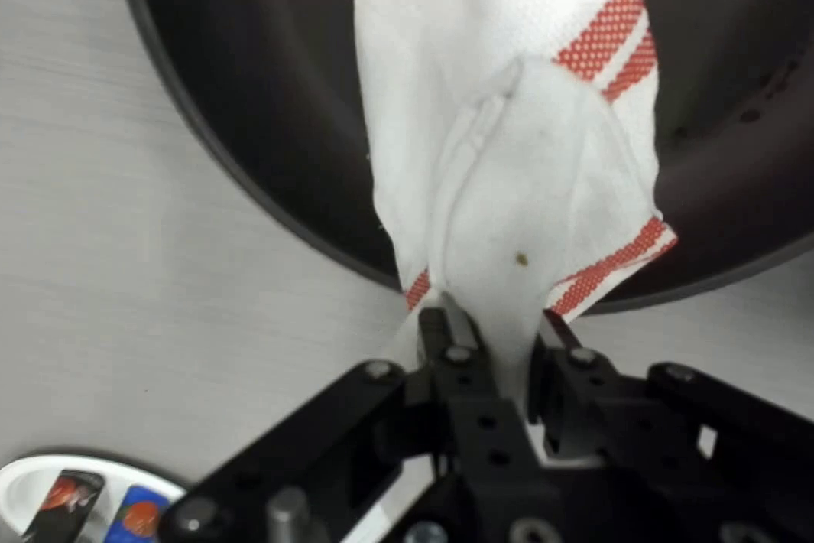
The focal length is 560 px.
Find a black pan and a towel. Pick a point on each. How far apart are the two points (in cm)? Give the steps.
Black pan: pixel (763, 100), depth: about 24.2 cm
Towel: pixel (508, 77), depth: about 13.4 cm
Gap in the image plane: about 13.7 cm
Depth gap = 24.2 - 13.4 = 10.8 cm
Distance = sqrt(gap in the image plane^2 + depth gap^2) = sqrt(13.7^2 + 10.8^2) = 17.4 cm
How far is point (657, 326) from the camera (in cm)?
33.2
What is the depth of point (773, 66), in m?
0.24
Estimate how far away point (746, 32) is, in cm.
23.1
